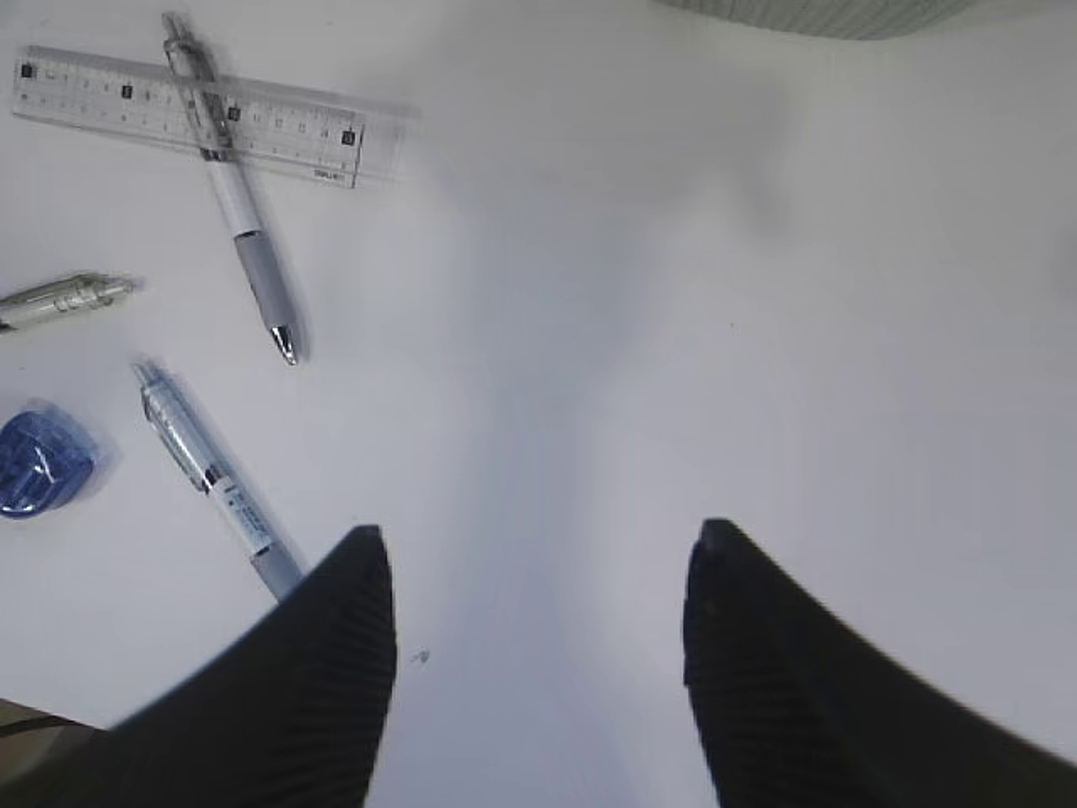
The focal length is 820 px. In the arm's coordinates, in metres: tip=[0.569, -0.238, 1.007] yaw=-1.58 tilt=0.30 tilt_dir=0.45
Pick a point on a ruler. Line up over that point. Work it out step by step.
Ruler: pixel (290, 130)
Spot straight below the gripper: (596, 355)
Offset right in the image ≈ -0.120 m
Offset up in the image ≈ 0.088 m
Image right, in the arm's axes = (cos(yaw), sin(yaw)) = (cos(-1.58), sin(-1.58)) = (-0.009, -1.000)
Image up, in the arm's axes = (-sin(yaw), cos(yaw)) = (1.000, -0.009)
Move = offset right * image right + offset up * image up = -0.120 * (-0.009, -1.000) + 0.088 * (1.000, -0.009) = (0.089, 0.119) m
Target = tip + move = (0.569, -0.238) + (0.089, 0.119) = (0.658, -0.119) m
Length of the move = sqrt(0.089^2 + 0.119^2) = 0.149 m
Lined up before moving (within 0.02 m)? 0.149 >= 0.02, so no
